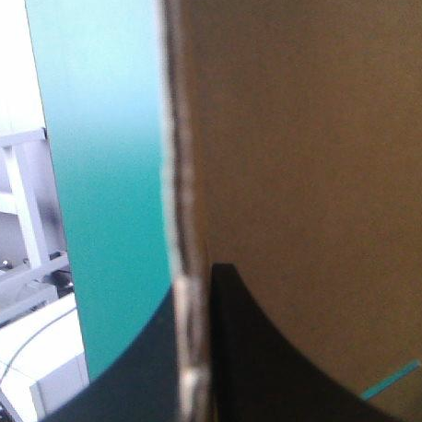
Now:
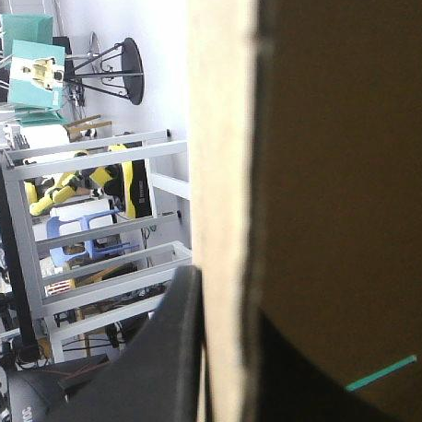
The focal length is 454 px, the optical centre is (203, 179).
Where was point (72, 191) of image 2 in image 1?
out of view
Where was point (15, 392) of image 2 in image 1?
out of view
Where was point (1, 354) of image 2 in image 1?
out of view
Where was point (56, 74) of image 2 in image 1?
out of view
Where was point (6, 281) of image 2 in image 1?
out of view
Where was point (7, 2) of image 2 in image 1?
out of view
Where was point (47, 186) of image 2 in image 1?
out of view
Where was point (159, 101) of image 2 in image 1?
out of view
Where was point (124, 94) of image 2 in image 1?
out of view
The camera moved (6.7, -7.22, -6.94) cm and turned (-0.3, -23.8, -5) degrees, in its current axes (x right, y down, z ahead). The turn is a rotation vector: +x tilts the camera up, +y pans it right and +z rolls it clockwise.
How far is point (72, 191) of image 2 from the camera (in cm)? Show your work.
Match in image 1: out of view, so can't triangulate
Depth ≈ 322.5 cm
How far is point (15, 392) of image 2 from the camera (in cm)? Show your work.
Match in image 1: out of view, so can't triangulate
Depth ≈ 155.7 cm
